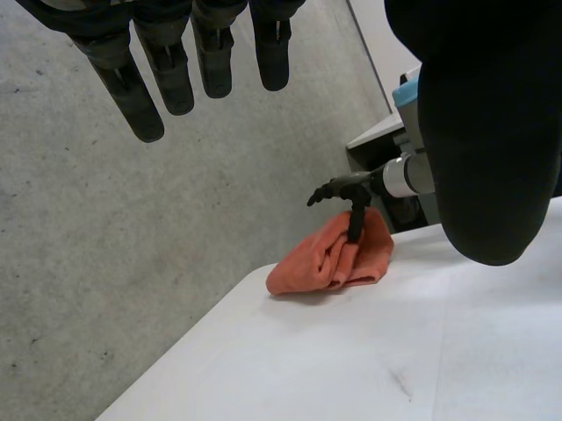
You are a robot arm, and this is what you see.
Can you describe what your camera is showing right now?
A dark robotic hand is touching a crumpled cloth on a white table, with dark gripper fingers in the foreground and a grey floor beyond.
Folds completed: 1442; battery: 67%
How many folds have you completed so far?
I have completed 1442 folds so far.
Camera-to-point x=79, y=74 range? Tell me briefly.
The depth is 708 millimeters.
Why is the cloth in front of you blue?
It isn't blue; it's orange-red.
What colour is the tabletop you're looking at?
It's white.
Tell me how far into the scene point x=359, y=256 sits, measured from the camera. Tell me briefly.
Approximately 623 millimeters.
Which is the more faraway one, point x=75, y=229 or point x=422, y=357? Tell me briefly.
Point x=75, y=229.
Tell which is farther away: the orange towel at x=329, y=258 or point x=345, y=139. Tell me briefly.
Probably point x=345, y=139.
